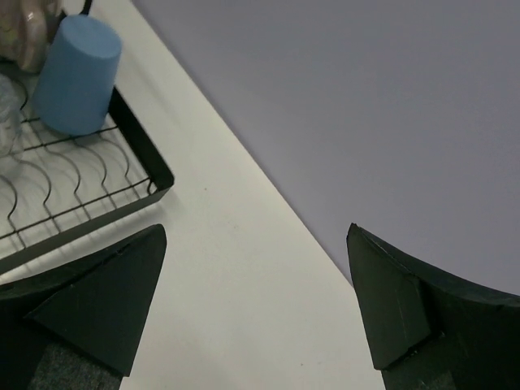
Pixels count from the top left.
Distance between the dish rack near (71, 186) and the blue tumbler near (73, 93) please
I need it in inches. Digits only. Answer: 4
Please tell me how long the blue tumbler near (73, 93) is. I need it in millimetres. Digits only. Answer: 147
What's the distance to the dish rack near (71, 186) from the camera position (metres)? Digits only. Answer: 0.40
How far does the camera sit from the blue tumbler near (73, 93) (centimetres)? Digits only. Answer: 37
